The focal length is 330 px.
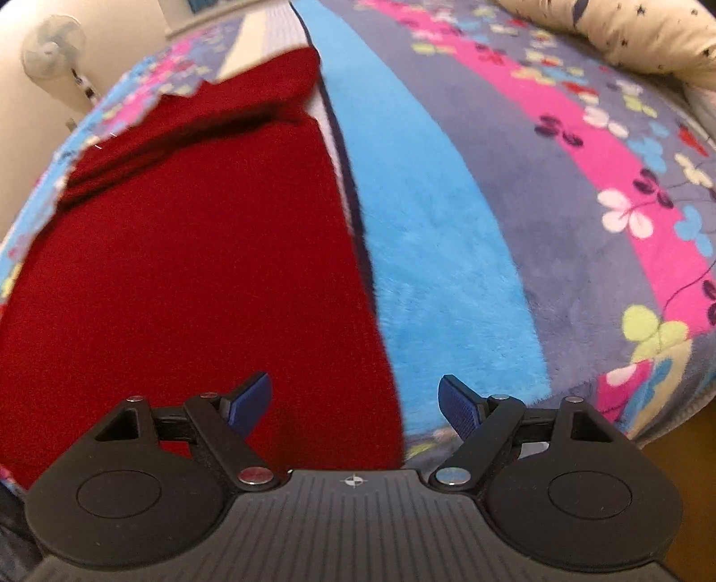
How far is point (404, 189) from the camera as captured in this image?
10.55 inches

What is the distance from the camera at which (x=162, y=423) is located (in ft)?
0.263

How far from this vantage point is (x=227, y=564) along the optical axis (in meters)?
0.034

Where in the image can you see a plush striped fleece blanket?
(447, 251)

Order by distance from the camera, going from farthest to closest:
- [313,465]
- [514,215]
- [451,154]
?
[451,154] → [514,215] → [313,465]

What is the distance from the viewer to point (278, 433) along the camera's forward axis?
18.6 cm

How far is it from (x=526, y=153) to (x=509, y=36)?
0.533 m

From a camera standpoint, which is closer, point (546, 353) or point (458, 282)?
point (546, 353)

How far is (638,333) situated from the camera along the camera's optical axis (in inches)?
7.11

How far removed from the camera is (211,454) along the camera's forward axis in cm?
6.4

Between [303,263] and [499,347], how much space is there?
0.475ft

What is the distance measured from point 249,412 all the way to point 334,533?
6.9cm

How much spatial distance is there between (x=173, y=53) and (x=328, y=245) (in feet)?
4.347

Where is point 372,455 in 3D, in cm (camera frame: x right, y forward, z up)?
(1.0, 17.5, -8.8)

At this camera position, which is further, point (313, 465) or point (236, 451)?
point (313, 465)

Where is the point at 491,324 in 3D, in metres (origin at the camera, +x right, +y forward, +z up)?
(0.088, 0.204, -0.016)

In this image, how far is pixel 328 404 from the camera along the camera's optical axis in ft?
0.626

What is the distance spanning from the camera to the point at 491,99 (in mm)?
343
